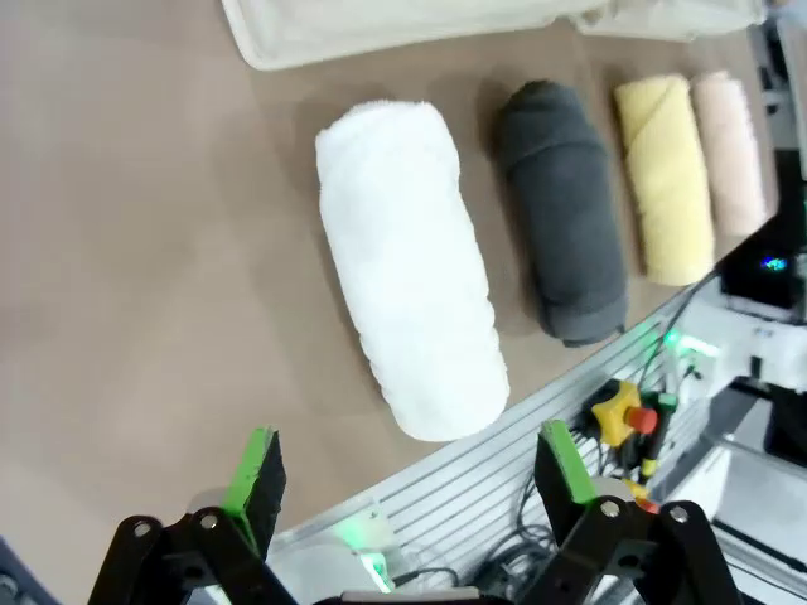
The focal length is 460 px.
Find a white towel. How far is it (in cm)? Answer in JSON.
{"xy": [409, 323], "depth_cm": 26.0}
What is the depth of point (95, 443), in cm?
24.4
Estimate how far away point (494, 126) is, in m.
0.34
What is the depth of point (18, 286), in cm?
20.8
